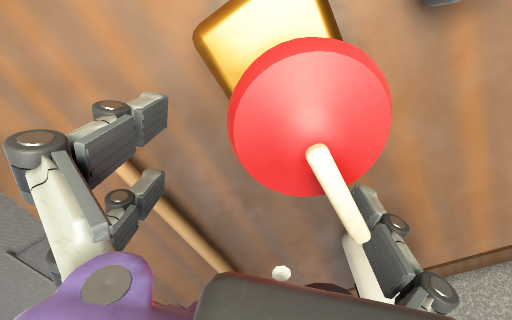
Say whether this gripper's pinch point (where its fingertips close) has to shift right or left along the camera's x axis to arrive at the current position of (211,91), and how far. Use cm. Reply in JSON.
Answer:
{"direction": "left", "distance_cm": 3.7}

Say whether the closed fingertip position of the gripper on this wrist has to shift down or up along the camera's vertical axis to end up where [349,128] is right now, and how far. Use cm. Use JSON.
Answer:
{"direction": "up", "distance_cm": 2.0}

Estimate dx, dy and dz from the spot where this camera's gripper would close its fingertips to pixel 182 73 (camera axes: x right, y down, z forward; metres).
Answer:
(-0.058, -0.073, 0.015)

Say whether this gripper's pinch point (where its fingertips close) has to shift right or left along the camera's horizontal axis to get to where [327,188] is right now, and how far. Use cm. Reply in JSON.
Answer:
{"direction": "right", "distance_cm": 2.3}

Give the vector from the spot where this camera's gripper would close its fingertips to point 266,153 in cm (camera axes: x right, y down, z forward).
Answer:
(0.1, -1.1, -6.6)

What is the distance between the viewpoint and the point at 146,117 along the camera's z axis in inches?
4.32

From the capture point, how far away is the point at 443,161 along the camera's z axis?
0.19 meters

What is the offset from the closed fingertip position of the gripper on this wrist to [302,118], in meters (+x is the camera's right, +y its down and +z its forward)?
(0.013, -0.023, -0.077)

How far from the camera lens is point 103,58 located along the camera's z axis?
0.545 ft

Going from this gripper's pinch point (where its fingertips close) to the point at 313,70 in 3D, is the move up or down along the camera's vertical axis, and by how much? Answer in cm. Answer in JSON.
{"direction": "up", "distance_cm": 3.8}

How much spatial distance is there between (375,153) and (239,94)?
0.06m

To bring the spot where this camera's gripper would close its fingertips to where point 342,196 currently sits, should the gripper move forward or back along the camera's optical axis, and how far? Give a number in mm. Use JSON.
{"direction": "back", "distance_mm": 72}

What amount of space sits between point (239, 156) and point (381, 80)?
5.9cm

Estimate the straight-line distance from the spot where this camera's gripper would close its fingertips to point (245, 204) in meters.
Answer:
0.08

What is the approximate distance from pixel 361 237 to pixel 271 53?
80mm

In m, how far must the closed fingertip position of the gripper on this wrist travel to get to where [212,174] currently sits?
0.07

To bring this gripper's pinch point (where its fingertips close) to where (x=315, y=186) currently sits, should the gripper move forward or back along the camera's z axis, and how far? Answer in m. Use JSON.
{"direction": "back", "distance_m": 0.058}

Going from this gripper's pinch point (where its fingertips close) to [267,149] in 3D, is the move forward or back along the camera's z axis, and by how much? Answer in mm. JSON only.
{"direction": "back", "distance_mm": 67}

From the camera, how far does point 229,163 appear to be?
205 millimetres

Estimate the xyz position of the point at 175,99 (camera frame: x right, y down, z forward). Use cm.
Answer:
(-6.4, -4.8, 17.8)
